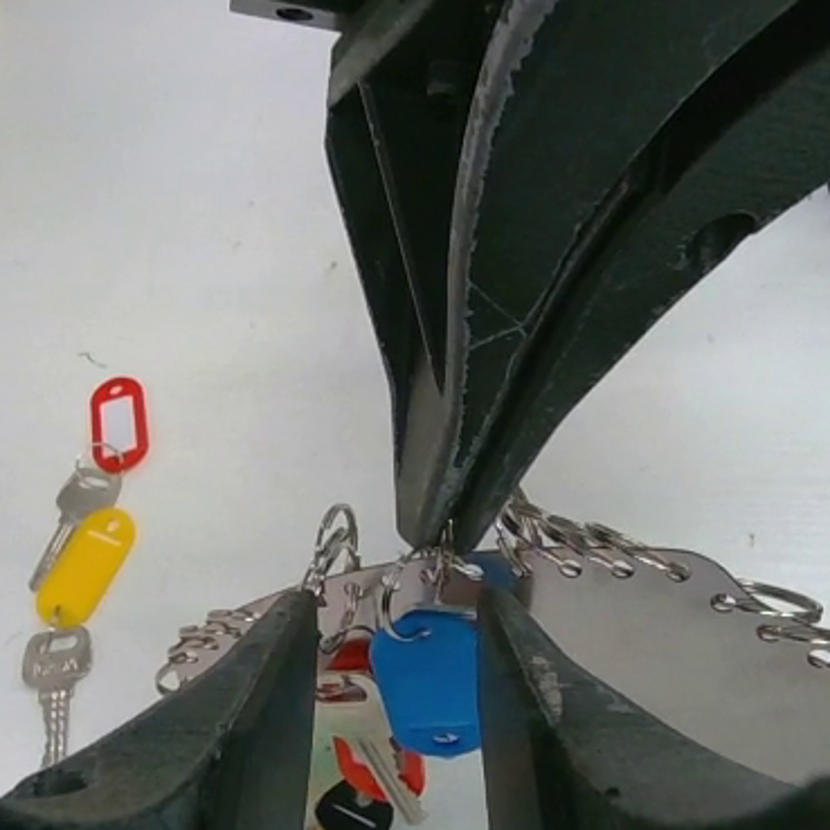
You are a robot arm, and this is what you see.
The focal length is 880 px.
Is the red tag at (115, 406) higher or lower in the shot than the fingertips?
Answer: higher
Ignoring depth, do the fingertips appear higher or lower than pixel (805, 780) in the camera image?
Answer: higher
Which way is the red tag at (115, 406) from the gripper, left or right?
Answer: left
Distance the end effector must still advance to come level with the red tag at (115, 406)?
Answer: 17.8 centimetres
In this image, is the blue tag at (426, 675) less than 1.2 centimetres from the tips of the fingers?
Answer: no
